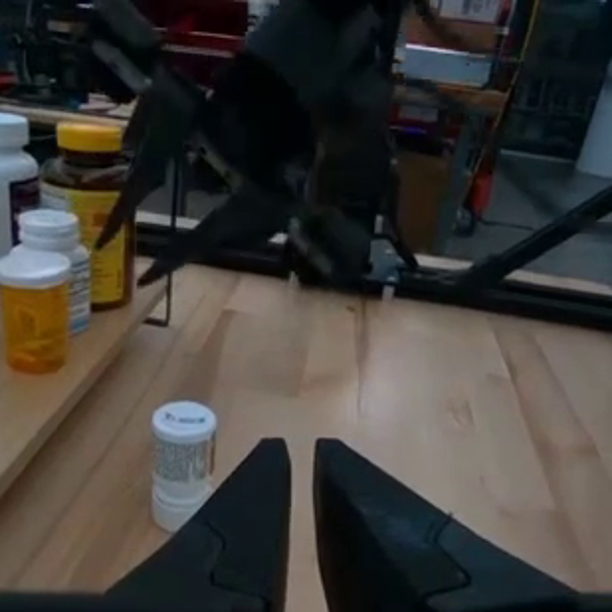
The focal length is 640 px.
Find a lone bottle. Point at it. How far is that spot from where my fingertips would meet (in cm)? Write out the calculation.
Where the fingertips would meet: at (311, 474), depth ≈ 11.0 cm
Lone bottle: at (183, 460), depth ≈ 34.1 cm
Ahead = object depth - fingertip depth = 34.1 - 11.0 = 23.1 cm
Right of the fingertips ≈ -4.7 cm
Down from the fingertips ≈ 3.3 cm
Total distance = √(ahead² + right² + down²) = √(23.1² + (-4.7)² + 3.3²) = 23.8 cm
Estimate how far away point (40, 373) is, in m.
0.412
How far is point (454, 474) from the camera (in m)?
0.442
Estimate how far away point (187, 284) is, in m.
0.702
